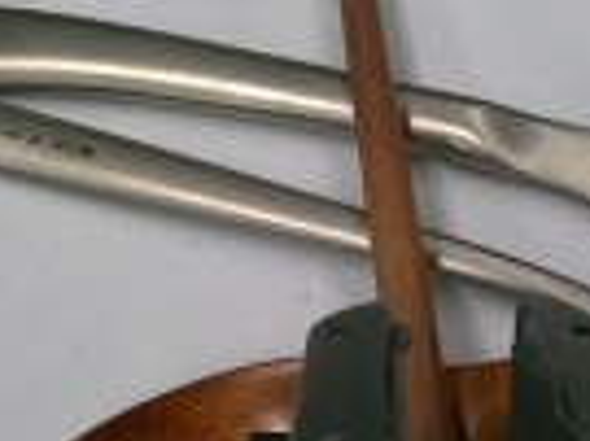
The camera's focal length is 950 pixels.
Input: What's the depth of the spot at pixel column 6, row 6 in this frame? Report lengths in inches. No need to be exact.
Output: It's about 7 in away.
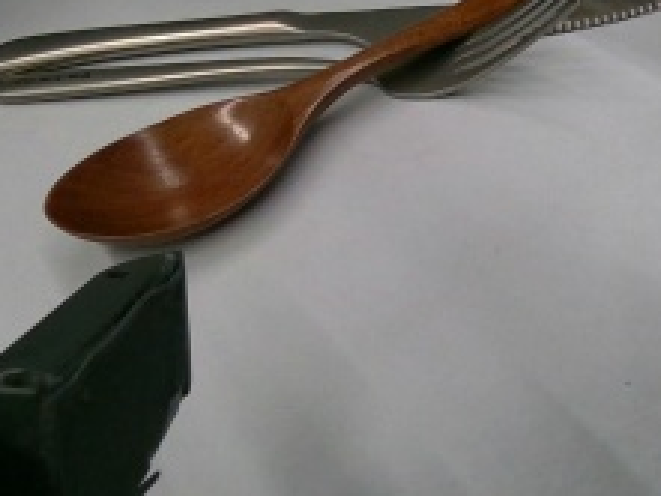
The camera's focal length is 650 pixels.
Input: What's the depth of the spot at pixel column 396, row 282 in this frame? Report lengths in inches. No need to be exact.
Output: It's about 6 in away.
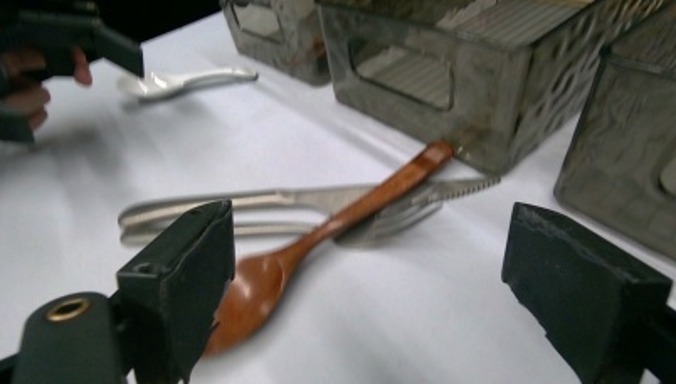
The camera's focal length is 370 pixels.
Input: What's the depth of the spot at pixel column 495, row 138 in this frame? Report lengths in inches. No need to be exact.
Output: It's about 7 in away.
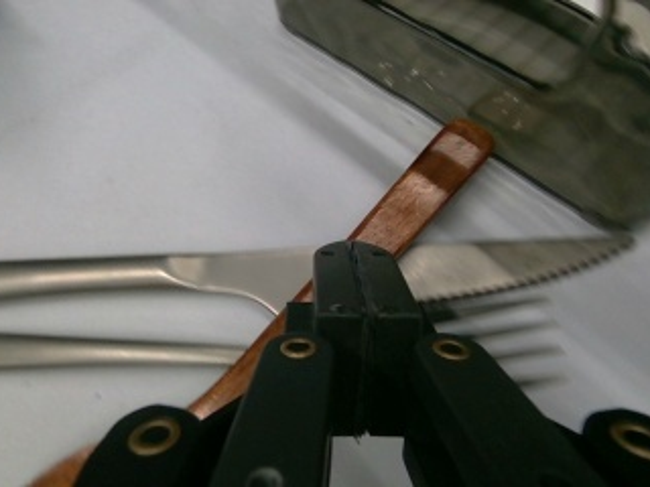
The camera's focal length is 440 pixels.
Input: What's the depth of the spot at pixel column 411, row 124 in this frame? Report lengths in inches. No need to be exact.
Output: It's about 6 in away.
